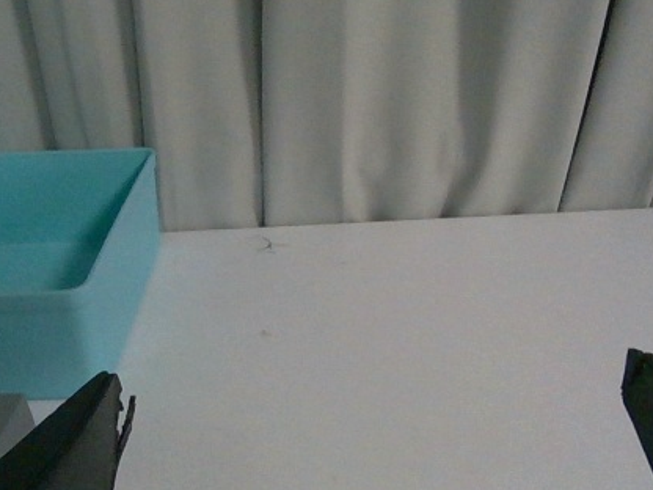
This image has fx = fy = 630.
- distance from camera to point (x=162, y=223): 64.2 centimeters
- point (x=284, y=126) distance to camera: 59.2 centimeters
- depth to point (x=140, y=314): 53.2 centimeters
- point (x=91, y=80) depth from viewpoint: 55.0 centimeters
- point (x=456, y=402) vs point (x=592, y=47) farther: point (x=592, y=47)
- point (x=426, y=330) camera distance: 52.0 centimeters
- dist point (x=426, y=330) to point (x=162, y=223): 29.5 centimeters
